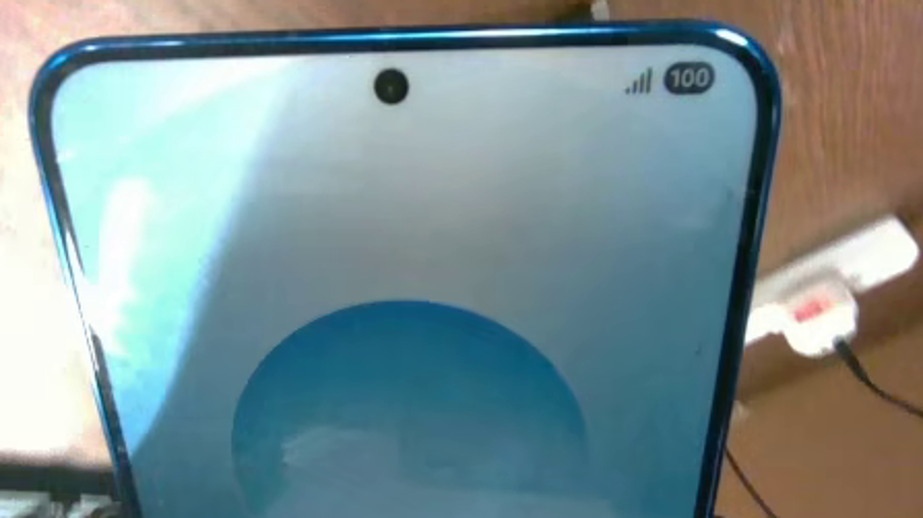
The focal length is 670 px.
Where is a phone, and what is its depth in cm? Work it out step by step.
Pixel: (409, 225)
Opposite edges: (93, 364), (739, 349)
Span in pixels = √((739 - 93)² + (364 - 349)²) = 646 px
Real span ≈ 7.4 cm
Distance = focal length · real span / span in pixels = 670 · 7.4 / 646 = 7.7 cm
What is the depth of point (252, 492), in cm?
8.5
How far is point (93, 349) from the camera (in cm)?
7.8
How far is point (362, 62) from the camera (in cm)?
6.5
